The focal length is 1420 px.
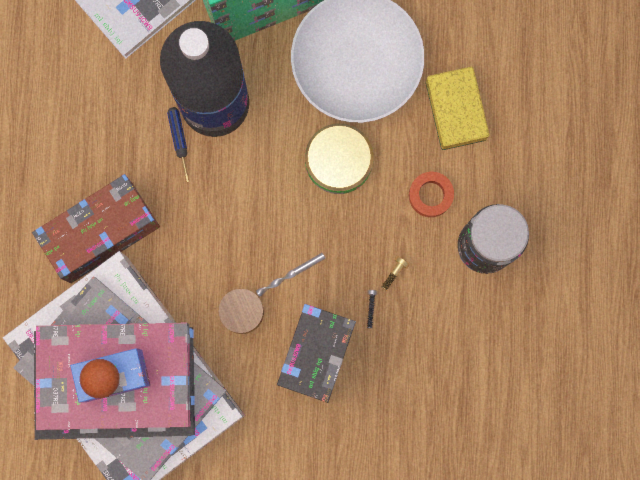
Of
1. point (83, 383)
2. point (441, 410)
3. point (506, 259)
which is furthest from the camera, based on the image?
point (441, 410)

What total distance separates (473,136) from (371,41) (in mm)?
181

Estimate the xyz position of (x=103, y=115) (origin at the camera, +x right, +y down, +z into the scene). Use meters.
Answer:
(-0.274, -0.157, 1.797)

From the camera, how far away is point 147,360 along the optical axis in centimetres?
160.9

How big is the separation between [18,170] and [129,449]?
1.285 feet

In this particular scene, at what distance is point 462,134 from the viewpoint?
176.2 centimetres

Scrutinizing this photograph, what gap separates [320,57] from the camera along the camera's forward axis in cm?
180.0

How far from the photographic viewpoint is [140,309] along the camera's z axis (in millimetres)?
1691

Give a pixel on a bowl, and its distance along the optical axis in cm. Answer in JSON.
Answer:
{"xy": [357, 58], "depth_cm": 180.1}

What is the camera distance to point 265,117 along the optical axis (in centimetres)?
179.7

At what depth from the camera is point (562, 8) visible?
1.813 metres

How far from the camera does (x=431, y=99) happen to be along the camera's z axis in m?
1.778

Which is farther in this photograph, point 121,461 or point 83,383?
point 121,461

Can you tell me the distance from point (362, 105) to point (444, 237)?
0.640 feet

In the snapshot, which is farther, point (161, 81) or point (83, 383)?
point (161, 81)

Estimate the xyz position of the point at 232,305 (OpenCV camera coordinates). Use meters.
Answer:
(-0.107, 0.080, 1.736)

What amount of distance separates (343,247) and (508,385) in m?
0.267

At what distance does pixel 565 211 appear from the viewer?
1.785 meters
